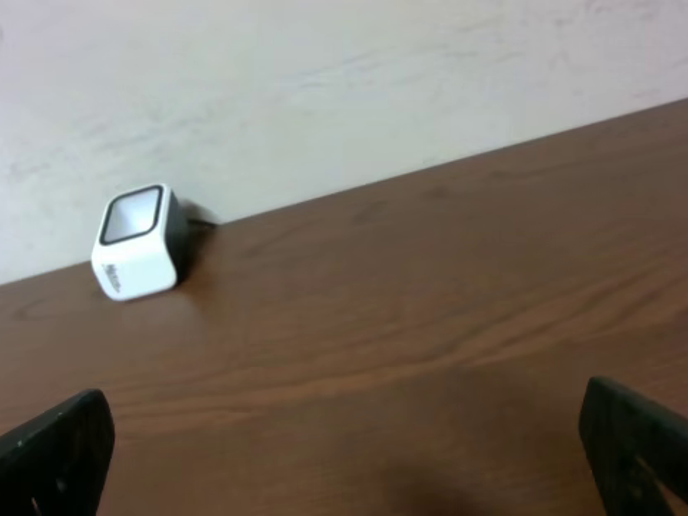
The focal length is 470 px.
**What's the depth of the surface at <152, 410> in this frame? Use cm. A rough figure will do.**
36

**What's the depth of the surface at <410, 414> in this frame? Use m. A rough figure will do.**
0.29

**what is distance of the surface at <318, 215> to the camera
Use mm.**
568

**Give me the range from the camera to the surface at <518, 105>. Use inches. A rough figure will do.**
22

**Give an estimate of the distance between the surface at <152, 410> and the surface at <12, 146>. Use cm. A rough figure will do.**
43

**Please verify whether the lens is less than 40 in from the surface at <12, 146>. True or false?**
true

